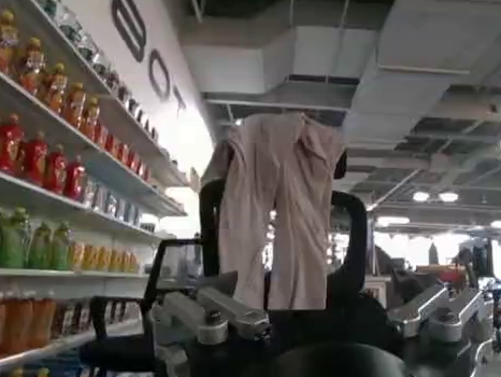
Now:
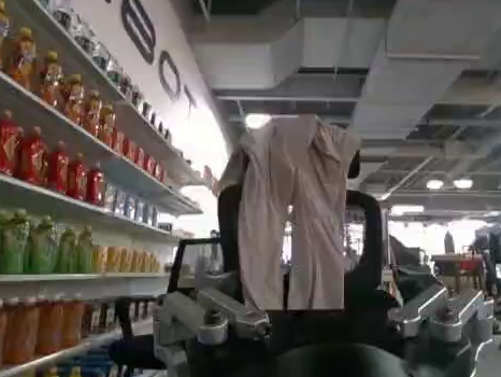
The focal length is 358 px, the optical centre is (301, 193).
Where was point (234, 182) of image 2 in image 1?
[217, 177]
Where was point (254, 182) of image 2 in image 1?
[237, 177]
